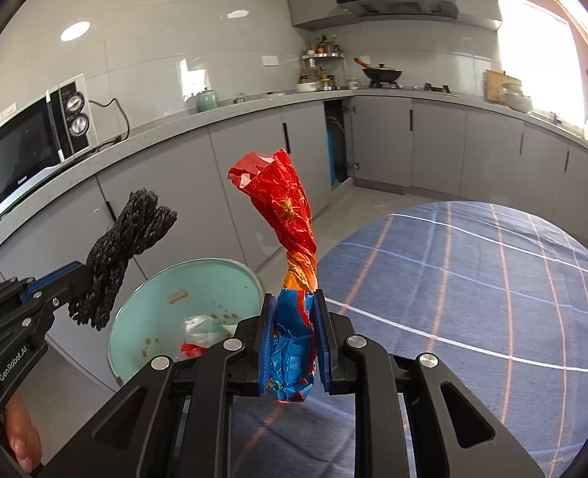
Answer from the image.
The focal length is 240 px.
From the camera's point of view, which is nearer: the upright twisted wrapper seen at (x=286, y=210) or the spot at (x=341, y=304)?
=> The upright twisted wrapper seen at (x=286, y=210).
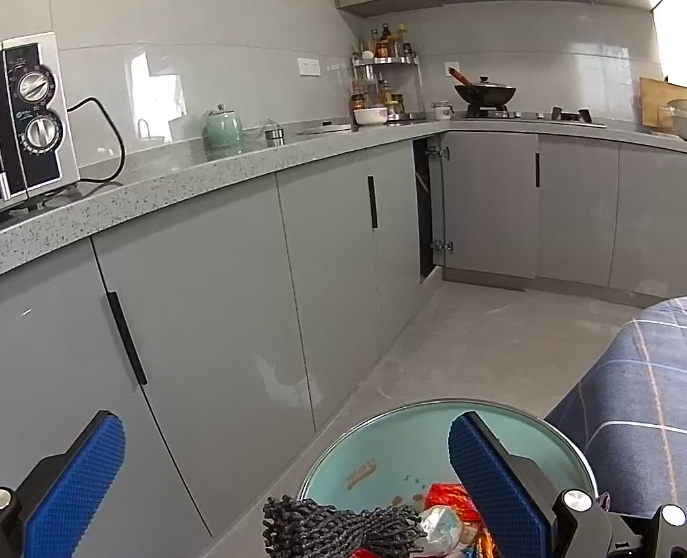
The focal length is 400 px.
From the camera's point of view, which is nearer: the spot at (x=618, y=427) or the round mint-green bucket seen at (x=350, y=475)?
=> The spot at (x=618, y=427).
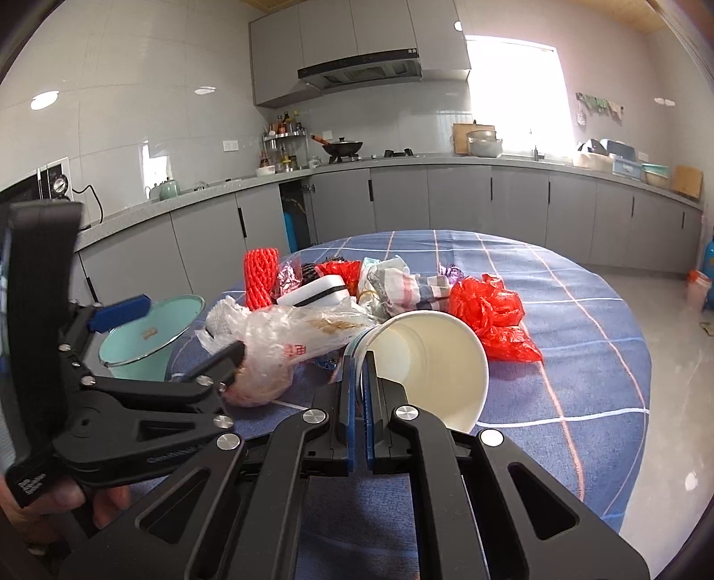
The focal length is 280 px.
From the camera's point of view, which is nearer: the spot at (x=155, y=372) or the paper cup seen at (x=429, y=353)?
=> The paper cup seen at (x=429, y=353).
